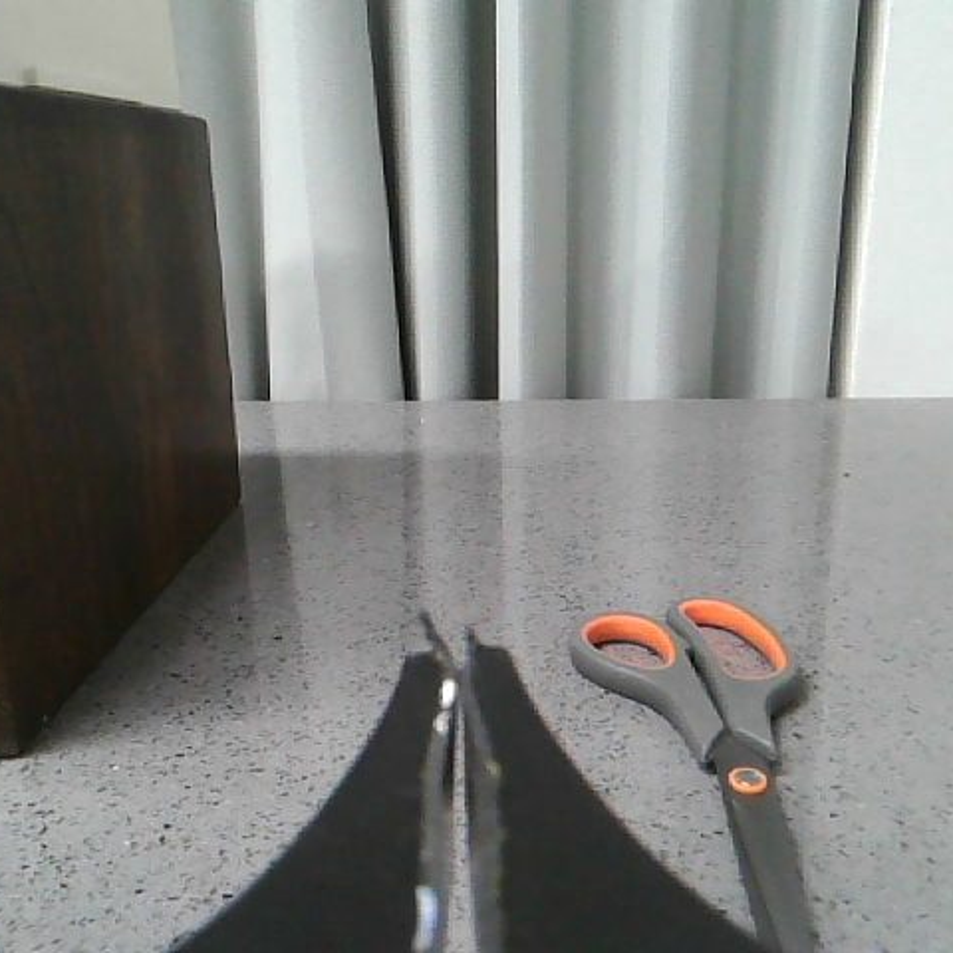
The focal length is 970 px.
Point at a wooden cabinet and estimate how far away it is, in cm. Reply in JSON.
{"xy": [54, 398], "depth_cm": 33.1}
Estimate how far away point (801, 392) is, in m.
0.757
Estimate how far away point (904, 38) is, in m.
0.662
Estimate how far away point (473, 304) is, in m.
0.763
